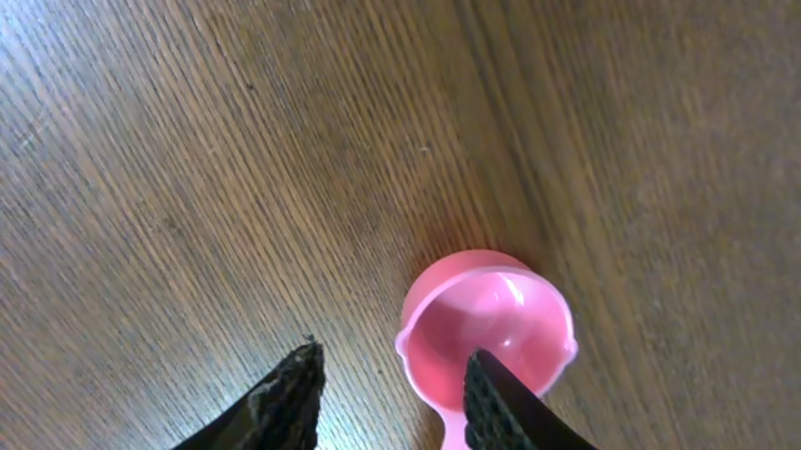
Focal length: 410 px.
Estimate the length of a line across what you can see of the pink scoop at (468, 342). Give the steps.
Real size ≈ 4.5 cm
Opposite edges: (410, 384), (550, 284)
Apparent size = √((550 − 410)² + (384 − 284)²) = 172 px
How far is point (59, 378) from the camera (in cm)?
12.2
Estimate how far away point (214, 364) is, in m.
0.126
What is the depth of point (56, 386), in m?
0.122
